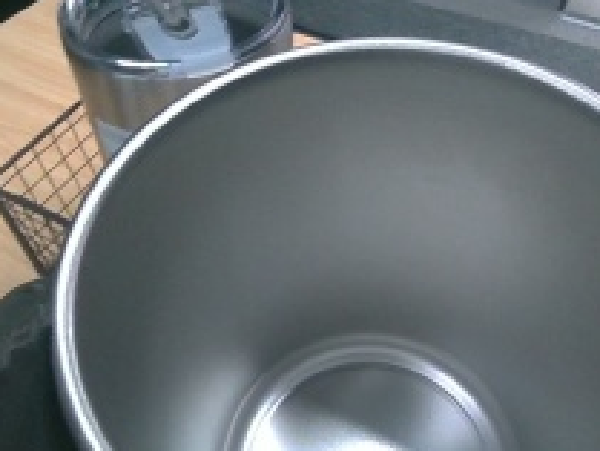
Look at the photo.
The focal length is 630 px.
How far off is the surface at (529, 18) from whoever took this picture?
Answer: 1660 mm
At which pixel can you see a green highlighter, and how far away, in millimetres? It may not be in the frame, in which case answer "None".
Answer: None
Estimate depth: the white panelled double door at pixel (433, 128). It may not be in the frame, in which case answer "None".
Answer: None
